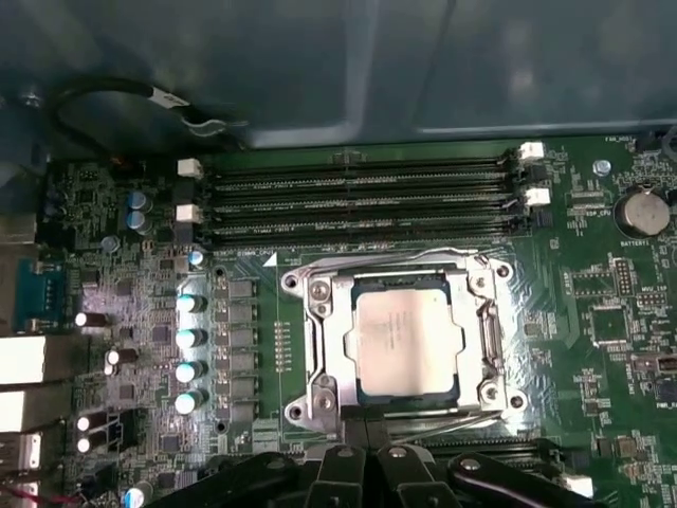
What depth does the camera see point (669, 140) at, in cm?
around 18.0 centimeters
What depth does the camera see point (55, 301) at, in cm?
around 18.2 centimeters
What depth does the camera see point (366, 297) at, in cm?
around 17.7 centimeters
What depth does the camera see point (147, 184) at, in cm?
around 19.4 centimeters
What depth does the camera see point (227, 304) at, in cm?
around 18.4 centimeters
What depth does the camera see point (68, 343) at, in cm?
around 16.9 centimeters
